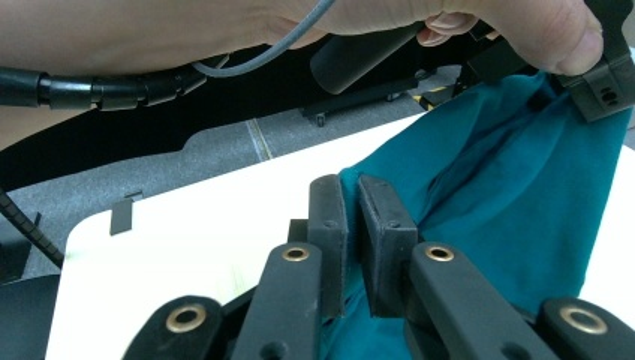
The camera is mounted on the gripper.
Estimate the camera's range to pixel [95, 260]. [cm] 30.5 cm
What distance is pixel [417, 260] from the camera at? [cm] 6.9 cm
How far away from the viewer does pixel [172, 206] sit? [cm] 34.7 cm
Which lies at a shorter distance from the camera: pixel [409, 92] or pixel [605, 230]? pixel [605, 230]
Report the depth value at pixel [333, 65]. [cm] 16.4 cm
